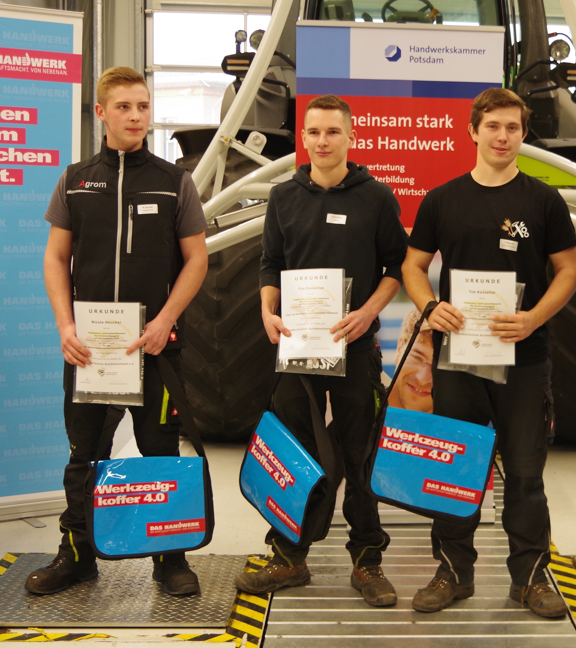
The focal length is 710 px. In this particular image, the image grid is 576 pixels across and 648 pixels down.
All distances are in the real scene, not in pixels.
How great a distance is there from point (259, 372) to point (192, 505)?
133cm

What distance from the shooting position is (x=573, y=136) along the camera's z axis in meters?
3.91

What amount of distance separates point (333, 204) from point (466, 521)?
1.08m

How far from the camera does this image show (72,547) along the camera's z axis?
8.16 ft

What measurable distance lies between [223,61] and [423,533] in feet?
7.90

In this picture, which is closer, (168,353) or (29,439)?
(168,353)

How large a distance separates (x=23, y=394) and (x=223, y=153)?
4.61 ft

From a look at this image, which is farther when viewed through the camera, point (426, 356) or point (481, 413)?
point (426, 356)

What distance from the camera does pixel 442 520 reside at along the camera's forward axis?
2212mm

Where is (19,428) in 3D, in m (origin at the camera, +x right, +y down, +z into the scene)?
(-1.20, 0.47, 3.17)

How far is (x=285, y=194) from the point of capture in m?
2.35

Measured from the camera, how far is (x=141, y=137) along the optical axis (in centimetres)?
233

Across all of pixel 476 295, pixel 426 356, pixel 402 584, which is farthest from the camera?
pixel 426 356

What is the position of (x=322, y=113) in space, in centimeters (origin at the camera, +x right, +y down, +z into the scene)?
(11, -66, 222)

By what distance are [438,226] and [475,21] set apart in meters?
2.05

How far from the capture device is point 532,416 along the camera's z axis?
7.29 ft

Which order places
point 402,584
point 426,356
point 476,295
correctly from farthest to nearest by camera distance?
point 426,356 → point 402,584 → point 476,295

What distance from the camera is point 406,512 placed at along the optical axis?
3.04 m

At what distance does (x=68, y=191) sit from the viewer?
92.4 inches

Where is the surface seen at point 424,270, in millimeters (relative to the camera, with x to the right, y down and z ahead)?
(452, -178, 2341)

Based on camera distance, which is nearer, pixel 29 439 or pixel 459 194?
pixel 459 194

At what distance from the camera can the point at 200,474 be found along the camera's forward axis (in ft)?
7.74

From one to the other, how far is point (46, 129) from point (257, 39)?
1.26m
